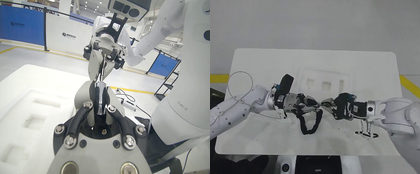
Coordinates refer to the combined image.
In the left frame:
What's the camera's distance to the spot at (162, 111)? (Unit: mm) 362 millimetres.
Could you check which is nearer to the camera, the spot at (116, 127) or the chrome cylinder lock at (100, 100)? The spot at (116, 127).
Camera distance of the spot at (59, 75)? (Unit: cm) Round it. 54 centimetres.
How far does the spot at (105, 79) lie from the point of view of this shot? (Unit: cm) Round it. 208 centimetres.
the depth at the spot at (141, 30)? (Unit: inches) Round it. 182 inches.
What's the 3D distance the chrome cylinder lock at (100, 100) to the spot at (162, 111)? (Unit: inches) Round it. 16 inches.
